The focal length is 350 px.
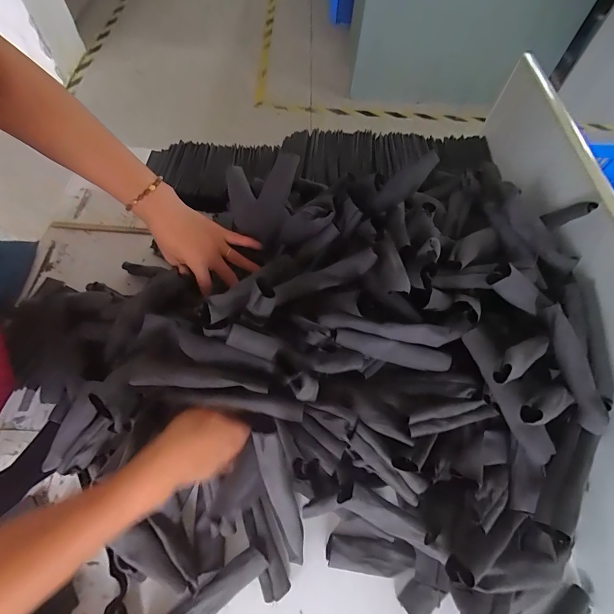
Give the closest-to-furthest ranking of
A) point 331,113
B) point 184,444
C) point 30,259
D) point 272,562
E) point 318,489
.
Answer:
point 184,444 < point 272,562 < point 318,489 < point 30,259 < point 331,113

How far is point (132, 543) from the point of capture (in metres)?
0.40

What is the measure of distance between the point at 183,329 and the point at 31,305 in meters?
0.27

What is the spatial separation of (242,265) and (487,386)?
342 mm

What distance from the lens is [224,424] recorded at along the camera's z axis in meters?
0.36

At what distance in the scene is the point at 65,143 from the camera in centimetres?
38.8

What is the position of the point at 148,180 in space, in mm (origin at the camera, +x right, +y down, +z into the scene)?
(-196, -156, 428)

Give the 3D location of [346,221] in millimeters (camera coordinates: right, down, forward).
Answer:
(50, -109, 443)

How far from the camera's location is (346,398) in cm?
39.4

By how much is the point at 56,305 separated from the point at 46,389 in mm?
119

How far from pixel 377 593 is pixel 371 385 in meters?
0.26

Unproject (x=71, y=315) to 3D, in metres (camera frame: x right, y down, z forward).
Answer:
(-0.338, 0.012, 0.498)

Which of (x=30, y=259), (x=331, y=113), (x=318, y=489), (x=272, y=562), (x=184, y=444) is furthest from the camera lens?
(x=331, y=113)

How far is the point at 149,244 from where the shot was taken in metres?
0.67

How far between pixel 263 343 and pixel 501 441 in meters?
0.30

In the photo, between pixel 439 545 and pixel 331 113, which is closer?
pixel 439 545

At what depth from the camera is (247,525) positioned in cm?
44.8

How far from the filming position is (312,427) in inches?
14.94

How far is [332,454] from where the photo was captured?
0.36m

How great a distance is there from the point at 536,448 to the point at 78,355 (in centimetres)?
55.3

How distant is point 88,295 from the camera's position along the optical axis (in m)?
0.50

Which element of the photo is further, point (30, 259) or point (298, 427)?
point (30, 259)

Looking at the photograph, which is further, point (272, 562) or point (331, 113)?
point (331, 113)
